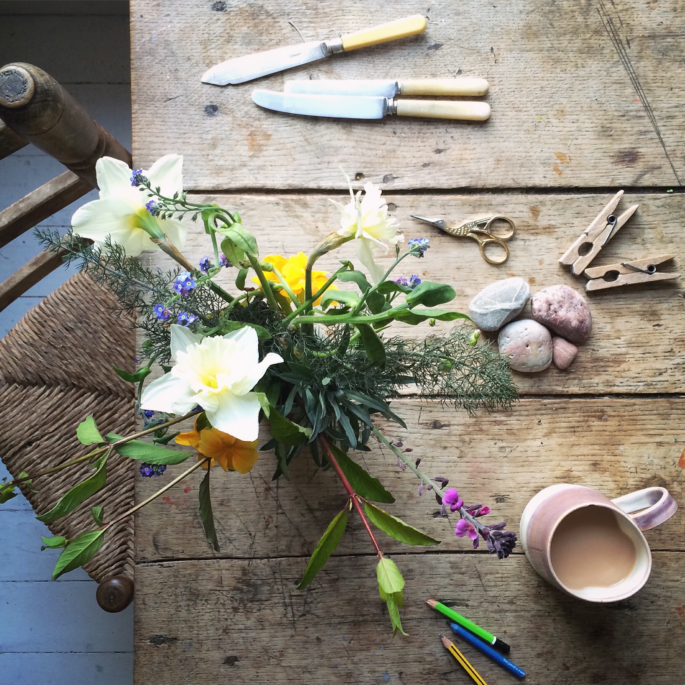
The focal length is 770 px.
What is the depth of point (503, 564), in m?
0.674
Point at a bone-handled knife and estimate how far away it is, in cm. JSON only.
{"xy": [367, 107], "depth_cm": 68.2}
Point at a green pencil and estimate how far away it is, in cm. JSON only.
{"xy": [471, 626], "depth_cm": 66.2}
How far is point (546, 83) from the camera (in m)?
0.699
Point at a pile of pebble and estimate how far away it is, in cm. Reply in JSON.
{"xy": [534, 329], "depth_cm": 66.9}
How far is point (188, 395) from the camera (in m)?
0.466
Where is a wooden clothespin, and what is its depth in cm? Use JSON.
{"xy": [627, 273], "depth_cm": 68.7}
